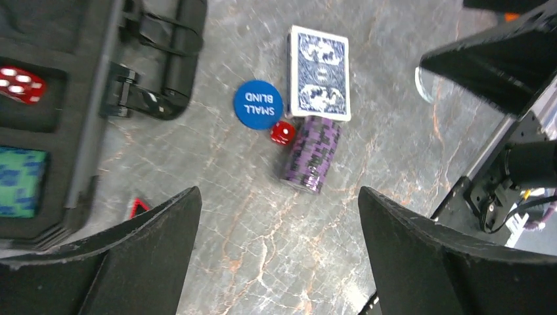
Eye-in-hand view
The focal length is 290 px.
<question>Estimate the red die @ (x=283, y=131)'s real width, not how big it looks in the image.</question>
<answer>2.2 centimeters.</answer>
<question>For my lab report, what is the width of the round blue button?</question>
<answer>4.8 centimeters.</answer>
